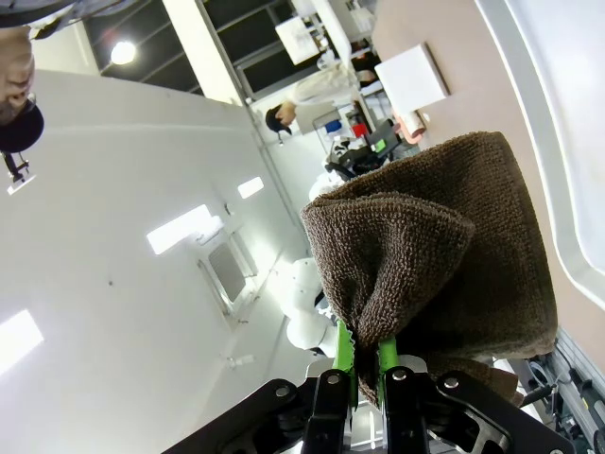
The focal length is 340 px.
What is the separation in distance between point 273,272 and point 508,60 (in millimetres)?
4020

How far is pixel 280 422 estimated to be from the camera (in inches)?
3.56

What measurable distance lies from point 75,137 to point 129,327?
1295 millimetres

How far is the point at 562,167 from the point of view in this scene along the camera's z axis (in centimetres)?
26.8

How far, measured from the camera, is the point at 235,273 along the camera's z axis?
3.340m

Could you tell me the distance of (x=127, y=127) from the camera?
8.163ft

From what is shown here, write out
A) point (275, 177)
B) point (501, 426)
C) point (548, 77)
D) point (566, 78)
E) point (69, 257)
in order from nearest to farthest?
point (501, 426) → point (566, 78) → point (548, 77) → point (69, 257) → point (275, 177)

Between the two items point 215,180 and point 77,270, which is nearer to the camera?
point 77,270

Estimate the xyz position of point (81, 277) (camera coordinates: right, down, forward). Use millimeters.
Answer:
(-1202, 222, 1653)

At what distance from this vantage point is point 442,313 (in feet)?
0.435

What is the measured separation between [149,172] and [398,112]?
96.83 inches

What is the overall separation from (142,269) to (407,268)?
2.316 metres

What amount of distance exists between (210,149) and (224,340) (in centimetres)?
219.6

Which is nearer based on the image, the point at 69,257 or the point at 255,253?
the point at 69,257

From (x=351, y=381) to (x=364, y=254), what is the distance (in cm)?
4.7

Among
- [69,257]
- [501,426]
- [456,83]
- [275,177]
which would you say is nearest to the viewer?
[501,426]

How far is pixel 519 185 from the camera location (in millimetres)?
121

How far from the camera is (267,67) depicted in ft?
18.096

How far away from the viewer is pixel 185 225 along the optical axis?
2.833m

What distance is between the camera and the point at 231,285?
10.378 ft

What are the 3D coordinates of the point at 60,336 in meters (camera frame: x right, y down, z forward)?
(-1.177, 0.488, 1.374)

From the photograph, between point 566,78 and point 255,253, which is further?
point 255,253

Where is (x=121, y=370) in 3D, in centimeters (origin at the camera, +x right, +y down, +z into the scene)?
(-99.3, 74.7, 167.1)
